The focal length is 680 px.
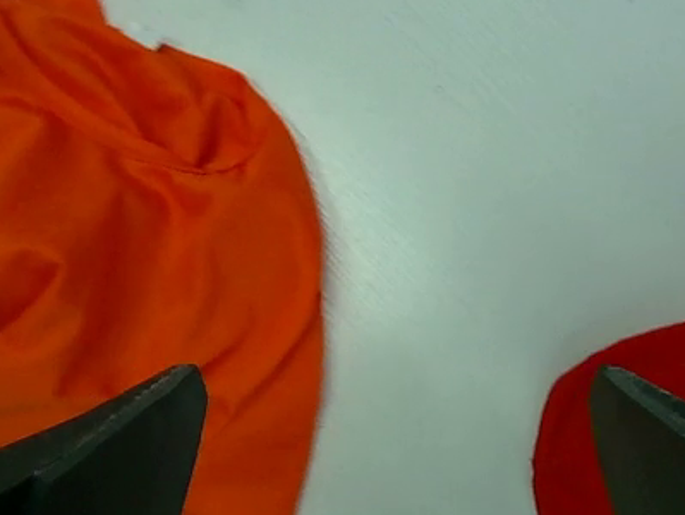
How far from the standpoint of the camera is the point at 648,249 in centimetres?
38.5

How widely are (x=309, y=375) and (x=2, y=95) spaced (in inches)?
9.22

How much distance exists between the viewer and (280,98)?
406mm

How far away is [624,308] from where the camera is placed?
38.2 cm

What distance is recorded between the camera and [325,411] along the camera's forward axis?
1.267 ft

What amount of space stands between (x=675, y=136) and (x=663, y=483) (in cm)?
34.2

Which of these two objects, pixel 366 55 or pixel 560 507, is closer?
pixel 560 507

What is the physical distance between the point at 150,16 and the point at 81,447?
1.210 feet

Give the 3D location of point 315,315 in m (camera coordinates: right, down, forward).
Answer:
(-0.015, 0.033, 0.384)

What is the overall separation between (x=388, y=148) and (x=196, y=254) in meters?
0.126

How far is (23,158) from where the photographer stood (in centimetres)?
38.1

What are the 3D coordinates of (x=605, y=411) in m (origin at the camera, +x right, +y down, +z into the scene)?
(0.053, 0.031, 0.131)

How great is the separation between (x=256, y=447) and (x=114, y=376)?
85mm

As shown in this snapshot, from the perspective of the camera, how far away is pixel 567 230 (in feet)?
1.274

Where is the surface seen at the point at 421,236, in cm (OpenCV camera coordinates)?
(4.6, -1.2, 39.3)

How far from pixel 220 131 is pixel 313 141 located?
0.053m

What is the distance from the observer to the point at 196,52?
1.351 ft

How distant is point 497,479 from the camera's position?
0.376 metres

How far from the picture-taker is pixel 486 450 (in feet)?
1.241

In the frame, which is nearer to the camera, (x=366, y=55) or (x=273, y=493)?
(x=273, y=493)
